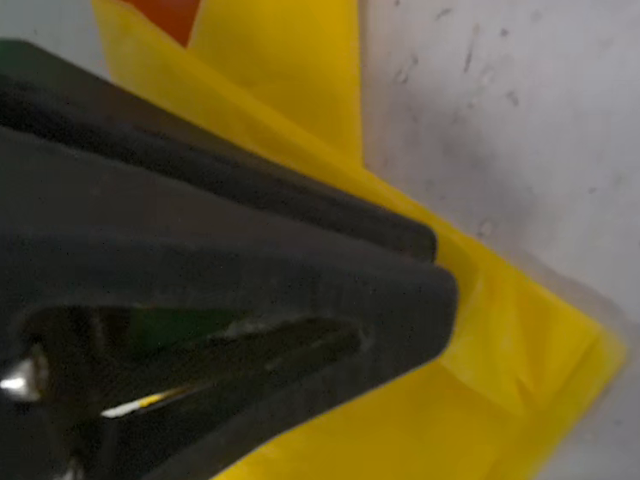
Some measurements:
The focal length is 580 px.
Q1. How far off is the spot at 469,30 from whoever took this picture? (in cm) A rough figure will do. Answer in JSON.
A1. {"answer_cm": 11}

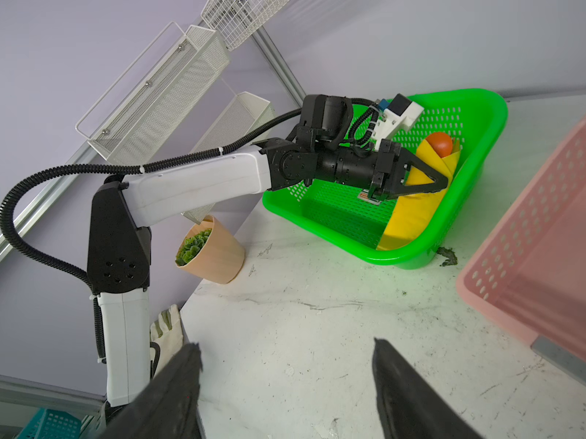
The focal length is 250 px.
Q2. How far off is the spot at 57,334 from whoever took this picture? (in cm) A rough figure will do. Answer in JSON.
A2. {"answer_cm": 59}

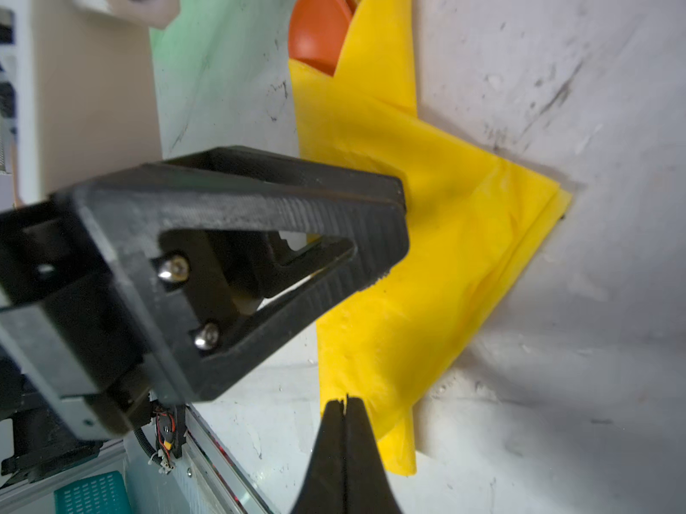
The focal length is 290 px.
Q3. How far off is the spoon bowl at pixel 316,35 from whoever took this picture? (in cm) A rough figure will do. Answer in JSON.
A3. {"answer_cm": 12}

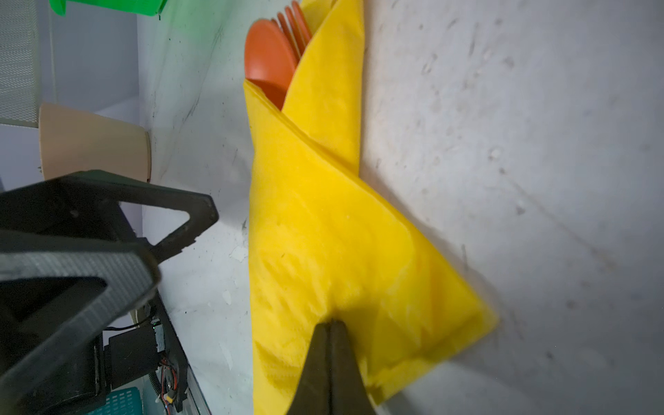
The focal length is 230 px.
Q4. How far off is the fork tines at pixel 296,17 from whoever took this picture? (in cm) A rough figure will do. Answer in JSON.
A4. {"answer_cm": 9}

